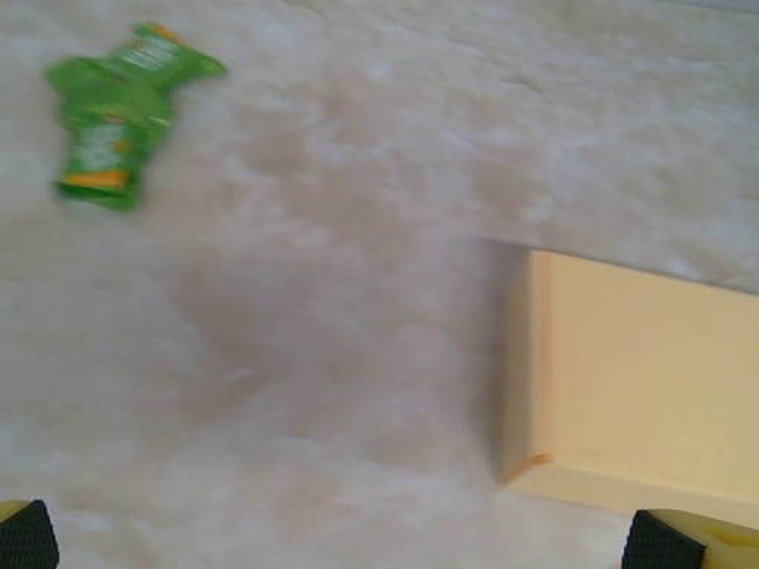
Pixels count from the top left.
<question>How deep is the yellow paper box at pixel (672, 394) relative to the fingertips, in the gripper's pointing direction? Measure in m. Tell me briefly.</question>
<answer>I'd say 0.137 m.</answer>
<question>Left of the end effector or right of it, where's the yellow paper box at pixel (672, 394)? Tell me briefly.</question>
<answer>Right, that's it.</answer>
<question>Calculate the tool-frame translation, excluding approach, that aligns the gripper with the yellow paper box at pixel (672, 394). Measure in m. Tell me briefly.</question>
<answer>It's 0.140 m to the right and 0.062 m down.</answer>
